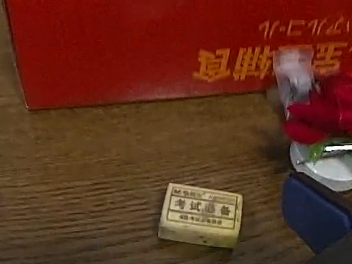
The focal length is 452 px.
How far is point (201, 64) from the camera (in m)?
0.224
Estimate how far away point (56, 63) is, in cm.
21.3
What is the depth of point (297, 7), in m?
0.207
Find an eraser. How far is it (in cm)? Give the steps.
Location: (201, 214)
Edges: (161, 210), (241, 223)
Apparent size = √((241 − 161)² + (223 − 210)²) = 81 px
Physical size ≈ 3.2 cm
Distance from the camera = focal length × physical size / apparent size = 452 × 3.2 / 81 = 17.9 cm
